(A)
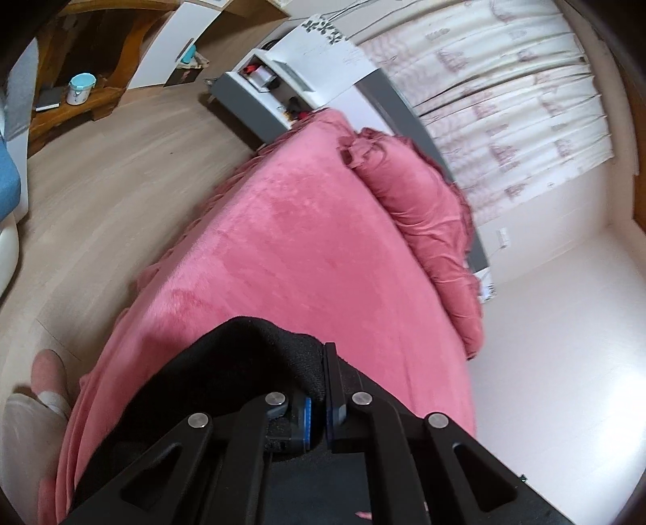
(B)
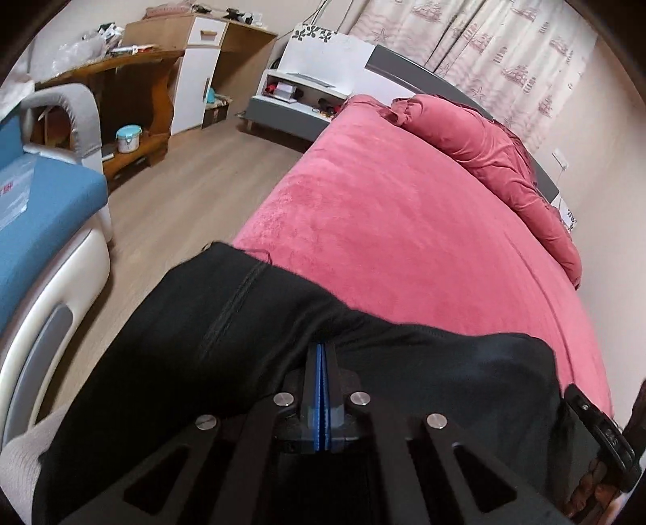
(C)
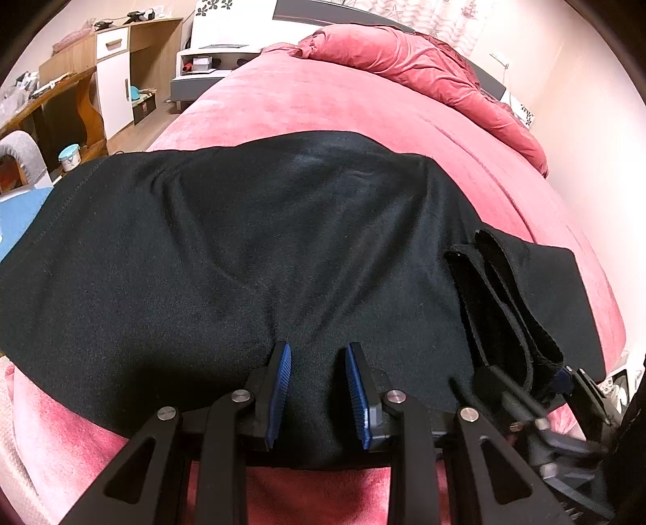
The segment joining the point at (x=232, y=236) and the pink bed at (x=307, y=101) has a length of 0.34 m.
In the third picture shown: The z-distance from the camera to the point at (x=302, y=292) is 0.13 m.
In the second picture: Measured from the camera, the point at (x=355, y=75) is 1.20 m away.
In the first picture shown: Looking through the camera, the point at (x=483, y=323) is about 2.05 m away.
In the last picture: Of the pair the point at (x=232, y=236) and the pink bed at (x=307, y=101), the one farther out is the pink bed at (x=307, y=101).
